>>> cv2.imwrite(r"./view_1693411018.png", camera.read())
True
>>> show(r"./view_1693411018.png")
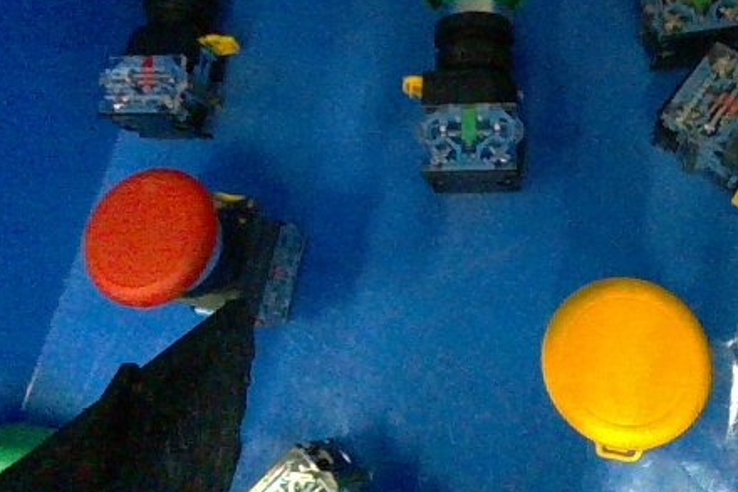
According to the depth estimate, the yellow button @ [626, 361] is 14.2cm from the camera.
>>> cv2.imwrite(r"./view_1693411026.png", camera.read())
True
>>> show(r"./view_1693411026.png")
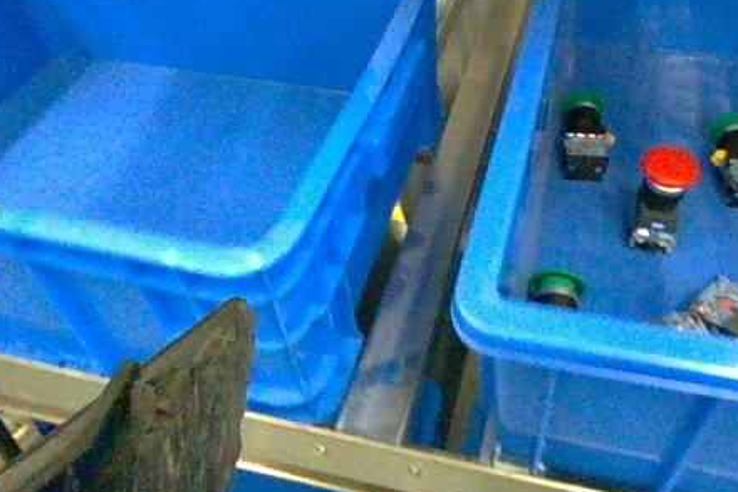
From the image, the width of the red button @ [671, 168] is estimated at 4.2cm.
